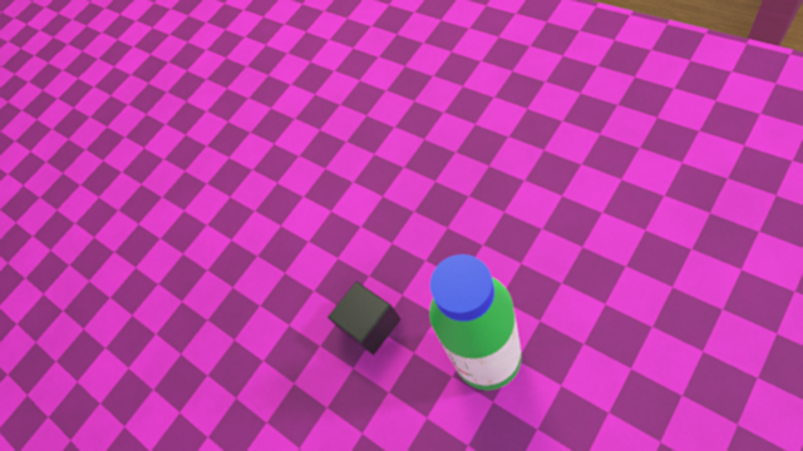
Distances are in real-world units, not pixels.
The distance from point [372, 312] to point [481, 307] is 0.130 metres.
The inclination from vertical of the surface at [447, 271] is 90 degrees.
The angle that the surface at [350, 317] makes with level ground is 0 degrees.
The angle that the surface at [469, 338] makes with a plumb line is 20 degrees.
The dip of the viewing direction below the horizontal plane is 59 degrees.
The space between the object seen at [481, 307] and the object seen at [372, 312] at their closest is 0.044 metres.
